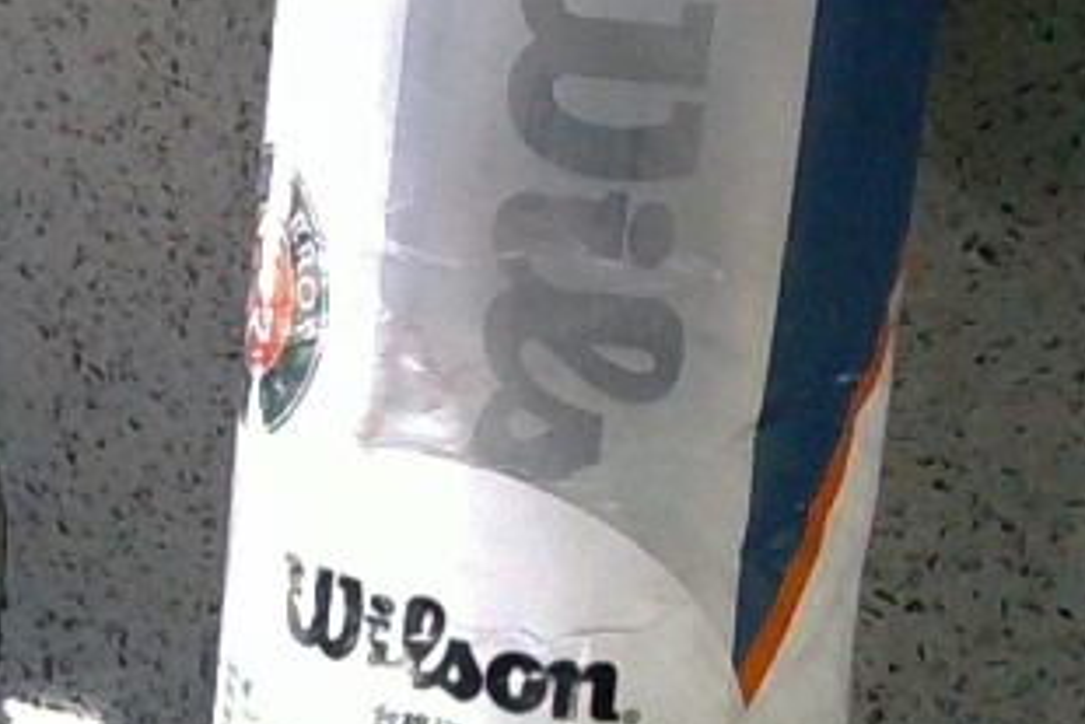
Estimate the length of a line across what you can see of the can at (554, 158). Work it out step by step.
Real size ≈ 6.3 cm
Endpoints: (265, 135), (914, 188)
Size in the image = sqrt((914 - 265)^2 + (188 - 135)^2) = 651 px
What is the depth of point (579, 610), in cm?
12.2
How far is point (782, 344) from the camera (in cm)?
12.3
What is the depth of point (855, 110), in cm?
12.4
